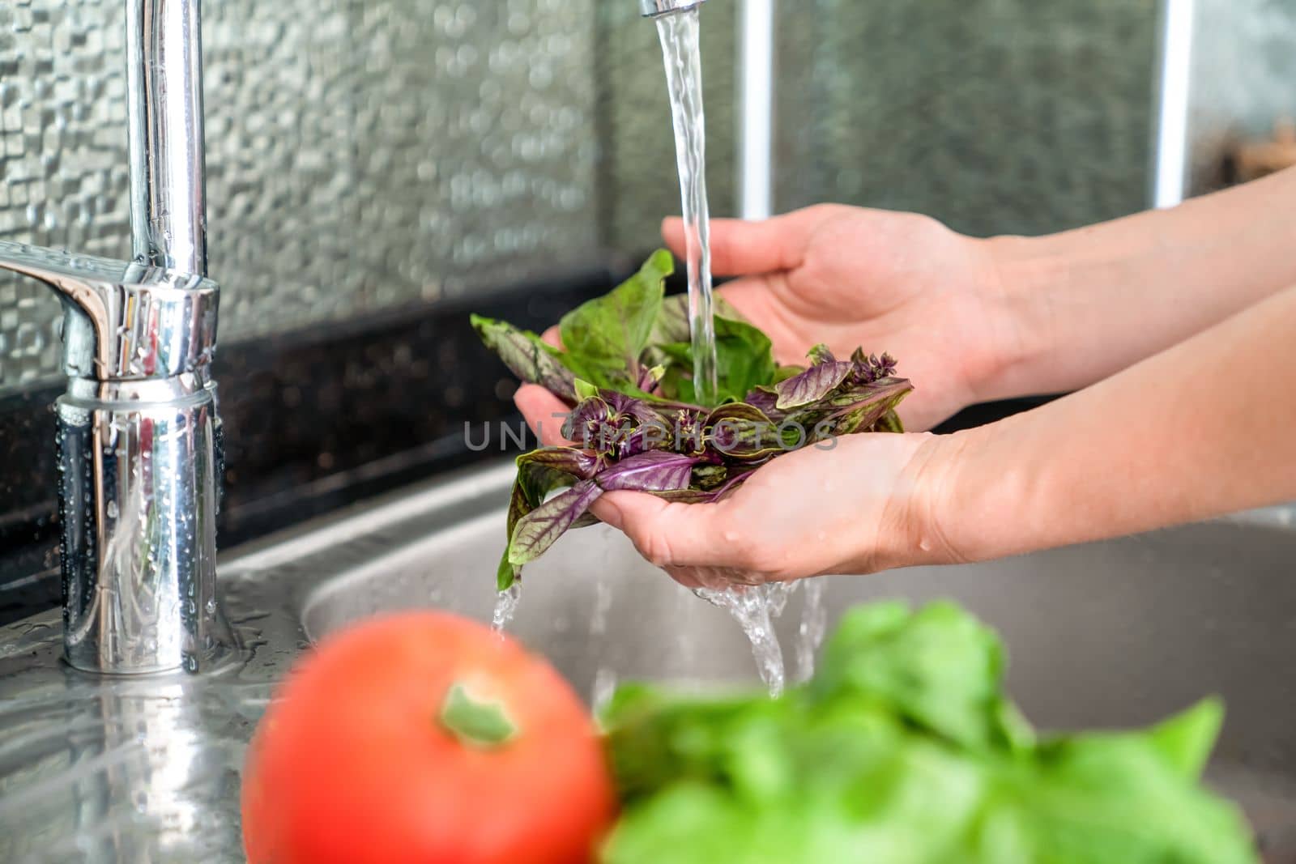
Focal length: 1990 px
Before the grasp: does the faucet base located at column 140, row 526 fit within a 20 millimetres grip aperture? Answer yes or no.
no
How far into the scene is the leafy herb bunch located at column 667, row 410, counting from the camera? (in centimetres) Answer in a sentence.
The z-distance from the camera to the leafy herb bunch located at column 667, row 410 is 79.8 centimetres.
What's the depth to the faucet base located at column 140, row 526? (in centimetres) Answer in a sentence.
The camera is separated from the faucet base located at column 140, row 526 by 71.5 centimetres.
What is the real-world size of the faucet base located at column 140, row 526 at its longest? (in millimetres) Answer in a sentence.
The longest visible dimension of the faucet base located at column 140, row 526 is 104 millimetres.
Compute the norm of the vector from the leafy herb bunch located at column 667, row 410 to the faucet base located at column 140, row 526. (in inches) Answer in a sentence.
The straight-line distance between the leafy herb bunch located at column 667, row 410 and the faucet base located at column 140, row 526 is 8.4 inches.
